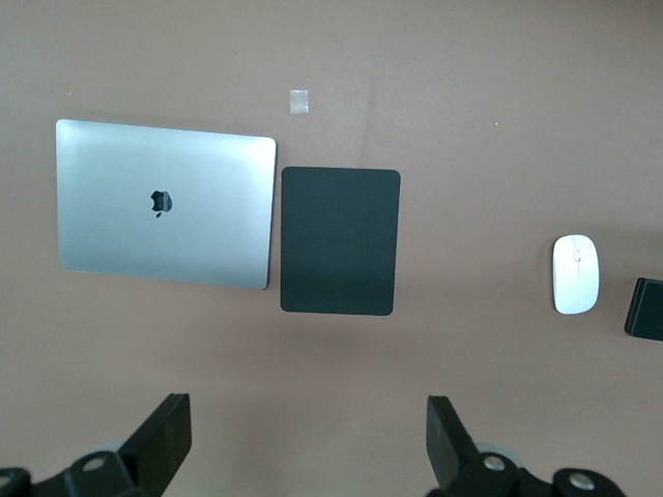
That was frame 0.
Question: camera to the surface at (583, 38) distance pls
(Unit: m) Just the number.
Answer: 0.512

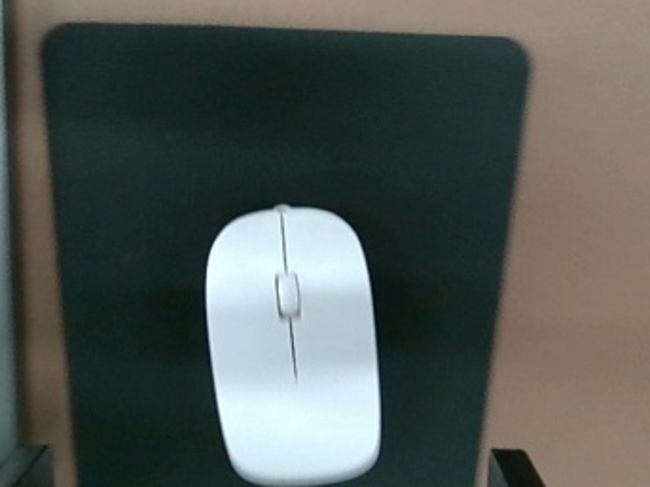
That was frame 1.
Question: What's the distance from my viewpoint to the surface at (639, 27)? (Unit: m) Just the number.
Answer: 0.243

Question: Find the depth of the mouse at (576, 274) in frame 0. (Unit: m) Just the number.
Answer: 0.542

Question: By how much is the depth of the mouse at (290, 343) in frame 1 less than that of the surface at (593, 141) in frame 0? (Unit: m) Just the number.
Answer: 0.284

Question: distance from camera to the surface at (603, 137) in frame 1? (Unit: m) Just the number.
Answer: 0.258

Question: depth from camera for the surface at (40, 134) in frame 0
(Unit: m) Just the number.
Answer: 0.554

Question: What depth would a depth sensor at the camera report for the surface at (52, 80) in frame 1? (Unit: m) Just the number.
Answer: 0.235

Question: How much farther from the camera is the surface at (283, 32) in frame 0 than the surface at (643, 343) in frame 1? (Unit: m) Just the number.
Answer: 0.230

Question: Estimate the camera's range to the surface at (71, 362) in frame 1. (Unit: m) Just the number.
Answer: 0.276

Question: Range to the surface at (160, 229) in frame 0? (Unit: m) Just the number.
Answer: 0.561

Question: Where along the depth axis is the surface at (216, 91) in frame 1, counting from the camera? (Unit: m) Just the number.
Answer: 0.241

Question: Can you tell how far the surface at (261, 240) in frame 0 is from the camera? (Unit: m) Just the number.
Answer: 0.559

